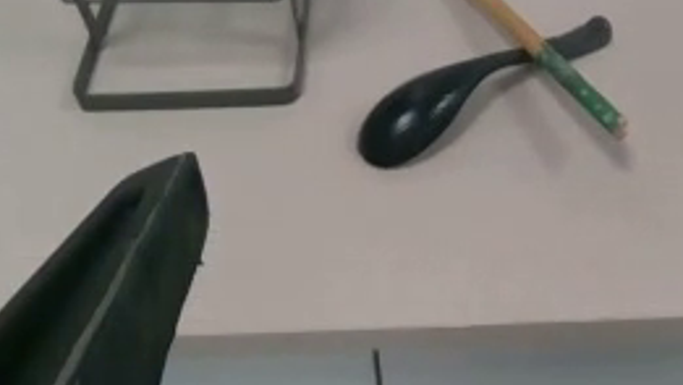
- depth check: the point at (671, 145) beyond the point at (181, 14)?
- no
- Which is at a greater distance from the camera, the point at (354, 40) or the point at (393, 244)? Reply in plain English.
- Probably the point at (354, 40).
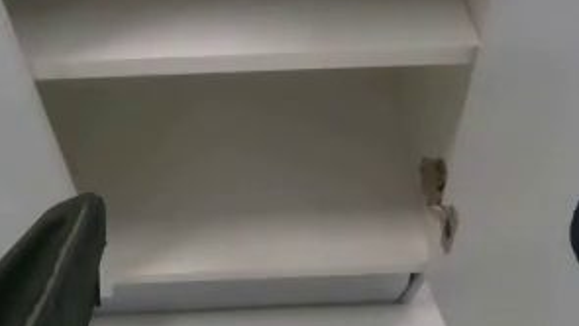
- depth check: the point at (275, 156) beyond the point at (475, 65)?
- yes
- Which is at a greater distance from the camera, the point at (493, 97) or the point at (407, 169)? Reply in plain English.
- Probably the point at (407, 169).
